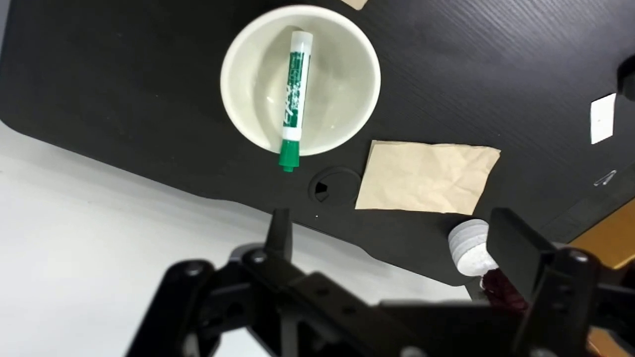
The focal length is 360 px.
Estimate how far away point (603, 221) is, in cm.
60.2
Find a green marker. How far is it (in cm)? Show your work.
Pixel: (300, 37)
Endpoints: (287, 171), (302, 31)
Size in pixels = √((302 - 287)² + (171 - 31)²) = 141 px
True size ≈ 12.3 cm
Distance from the camera = focal length · true size / size in pixels = 360 · 12.3 / 141 = 31.4 cm
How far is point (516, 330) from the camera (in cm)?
8.2
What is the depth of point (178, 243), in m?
0.527
